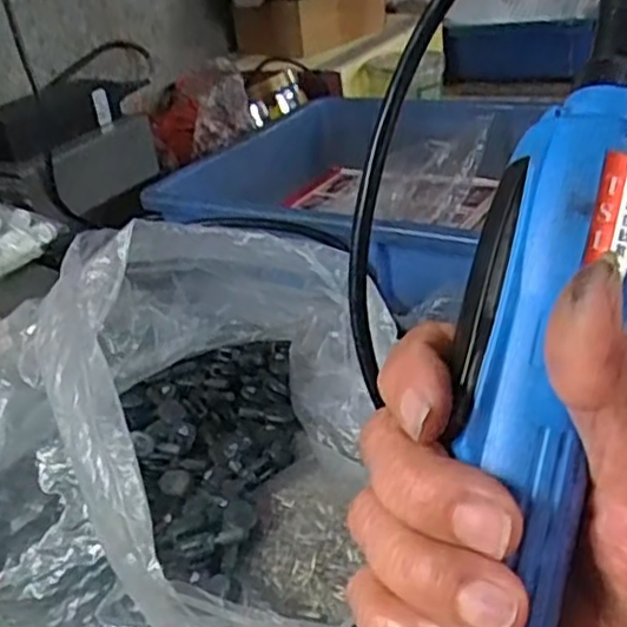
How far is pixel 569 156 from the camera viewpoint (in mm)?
187

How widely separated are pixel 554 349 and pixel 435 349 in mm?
33

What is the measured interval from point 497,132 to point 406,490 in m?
0.653

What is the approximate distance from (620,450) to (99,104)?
2.185 feet

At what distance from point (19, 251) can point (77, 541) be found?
0.366m

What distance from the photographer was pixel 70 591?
323 millimetres

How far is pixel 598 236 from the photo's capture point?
0.183 meters

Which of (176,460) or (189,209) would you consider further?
(189,209)

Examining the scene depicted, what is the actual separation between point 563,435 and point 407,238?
13.83 inches

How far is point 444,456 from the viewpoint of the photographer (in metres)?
0.178

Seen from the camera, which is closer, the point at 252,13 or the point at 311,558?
the point at 311,558

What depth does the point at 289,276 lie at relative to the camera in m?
0.413

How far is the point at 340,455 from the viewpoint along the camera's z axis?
15.62 inches

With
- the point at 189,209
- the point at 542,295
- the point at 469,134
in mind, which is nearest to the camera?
the point at 542,295

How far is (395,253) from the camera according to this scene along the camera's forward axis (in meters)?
0.535

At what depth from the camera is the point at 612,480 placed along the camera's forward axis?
0.174 metres

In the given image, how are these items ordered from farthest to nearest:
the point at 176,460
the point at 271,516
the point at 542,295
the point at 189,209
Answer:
the point at 189,209 → the point at 176,460 → the point at 271,516 → the point at 542,295

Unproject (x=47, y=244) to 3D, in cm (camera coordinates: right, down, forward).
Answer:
(-22.2, -5.7, 64.9)

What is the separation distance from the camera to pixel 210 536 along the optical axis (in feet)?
1.149

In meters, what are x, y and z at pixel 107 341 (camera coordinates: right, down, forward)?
(-0.109, 0.015, 0.407)

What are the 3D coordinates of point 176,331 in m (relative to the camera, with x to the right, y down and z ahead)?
(-0.081, 0.011, 0.455)

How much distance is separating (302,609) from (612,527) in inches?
7.16
